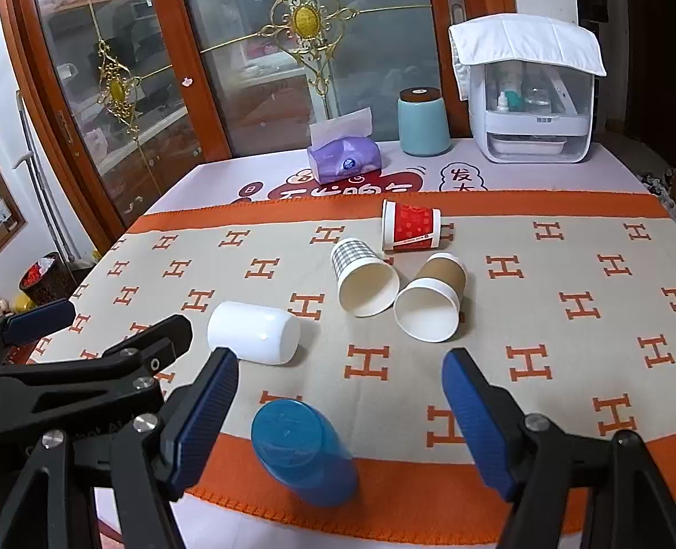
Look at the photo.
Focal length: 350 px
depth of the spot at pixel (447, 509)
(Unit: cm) 23.3 cm.
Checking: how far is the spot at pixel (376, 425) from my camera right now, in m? 0.309 m.
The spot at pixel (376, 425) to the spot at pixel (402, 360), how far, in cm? 7.9 cm.
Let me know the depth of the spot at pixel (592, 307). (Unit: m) 0.340 m.
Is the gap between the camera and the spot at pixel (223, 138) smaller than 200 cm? Yes.
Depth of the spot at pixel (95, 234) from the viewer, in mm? 1257 mm.
